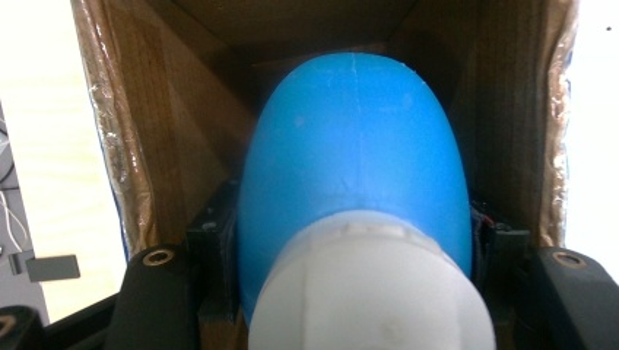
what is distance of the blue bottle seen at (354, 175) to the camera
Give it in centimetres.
6.6 cm

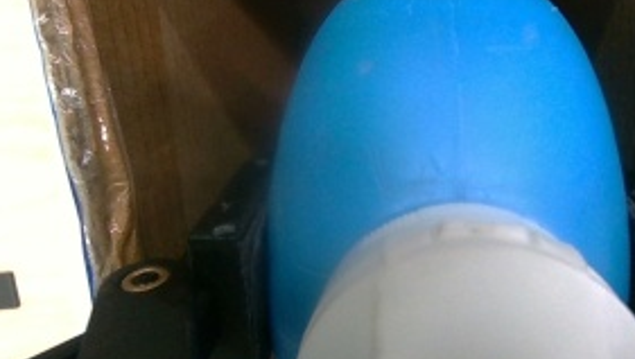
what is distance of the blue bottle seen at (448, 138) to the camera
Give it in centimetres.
6.6 cm

